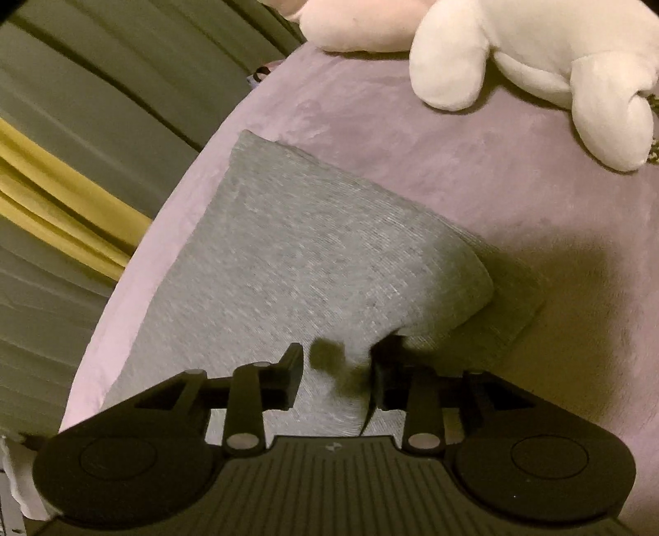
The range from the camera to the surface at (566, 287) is 0.106 m.
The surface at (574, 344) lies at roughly 0.097 m from the camera.
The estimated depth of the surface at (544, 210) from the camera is 0.122 m.
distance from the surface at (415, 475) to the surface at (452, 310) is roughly 0.087 m
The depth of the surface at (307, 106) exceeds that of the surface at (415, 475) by 0.210 m.
